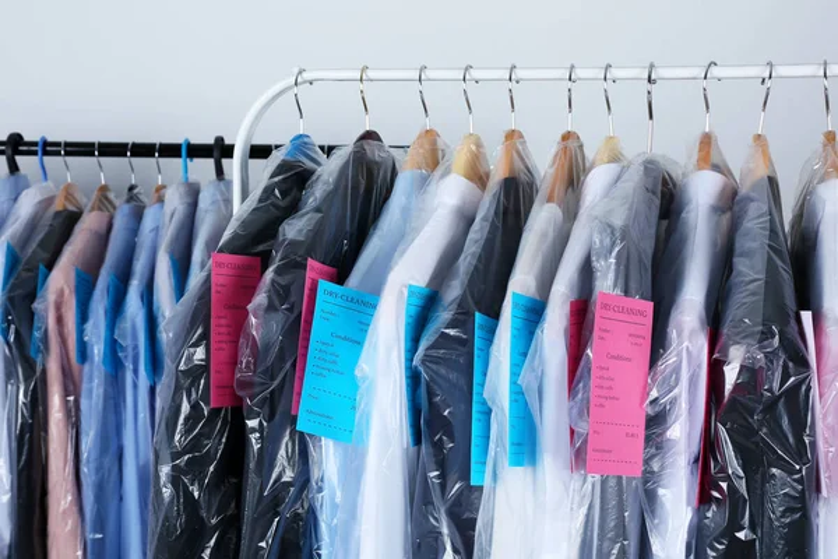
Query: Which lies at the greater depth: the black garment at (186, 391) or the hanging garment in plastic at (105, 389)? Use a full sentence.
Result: Of the pair the black garment at (186, 391) and the hanging garment in plastic at (105, 389), the one farther out is the hanging garment in plastic.
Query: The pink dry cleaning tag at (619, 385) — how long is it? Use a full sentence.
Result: Measured along its longest side, the pink dry cleaning tag at (619, 385) is about 0.19 m.
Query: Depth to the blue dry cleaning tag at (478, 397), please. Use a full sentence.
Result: As far as I can tell, the blue dry cleaning tag at (478, 397) is 1.53 m from the camera.
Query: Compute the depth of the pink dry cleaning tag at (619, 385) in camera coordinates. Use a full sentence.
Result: Relative to the camera, the pink dry cleaning tag at (619, 385) sits at a depth of 1.48 m.
